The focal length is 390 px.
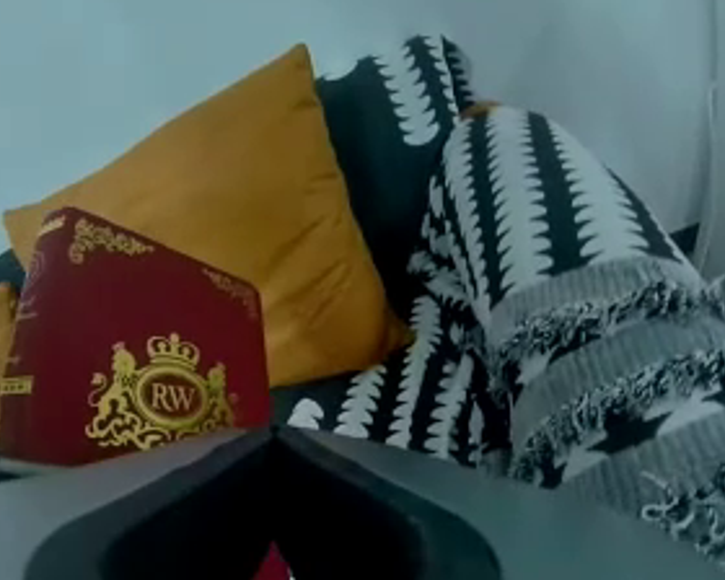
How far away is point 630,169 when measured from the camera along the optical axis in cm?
54.8

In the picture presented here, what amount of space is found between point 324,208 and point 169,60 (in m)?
0.296

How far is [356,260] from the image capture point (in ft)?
1.370

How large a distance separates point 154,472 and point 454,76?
51.1 cm

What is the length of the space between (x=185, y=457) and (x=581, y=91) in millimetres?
608

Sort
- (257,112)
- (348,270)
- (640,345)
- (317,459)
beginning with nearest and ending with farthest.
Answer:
(317,459), (640,345), (257,112), (348,270)

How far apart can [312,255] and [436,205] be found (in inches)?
5.92

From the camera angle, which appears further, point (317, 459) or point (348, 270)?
point (348, 270)

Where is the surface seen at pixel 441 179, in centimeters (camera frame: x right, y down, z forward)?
(8.8, -11.7, 41.5)

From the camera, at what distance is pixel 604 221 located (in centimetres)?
23.4

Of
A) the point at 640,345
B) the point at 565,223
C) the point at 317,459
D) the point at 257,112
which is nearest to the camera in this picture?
the point at 317,459

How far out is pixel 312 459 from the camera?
0.305ft

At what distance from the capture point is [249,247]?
1.237ft

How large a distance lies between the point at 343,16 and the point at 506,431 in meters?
0.473

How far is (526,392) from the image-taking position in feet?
0.773

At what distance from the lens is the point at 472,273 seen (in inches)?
13.32

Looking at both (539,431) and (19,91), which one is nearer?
(539,431)

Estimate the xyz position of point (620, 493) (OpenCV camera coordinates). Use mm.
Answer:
(121, 96, 164)

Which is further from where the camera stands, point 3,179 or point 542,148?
point 3,179

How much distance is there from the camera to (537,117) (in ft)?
1.095

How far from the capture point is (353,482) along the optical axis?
81 millimetres

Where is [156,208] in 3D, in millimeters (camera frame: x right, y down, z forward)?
(-208, -80, 355)

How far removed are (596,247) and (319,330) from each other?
276 millimetres
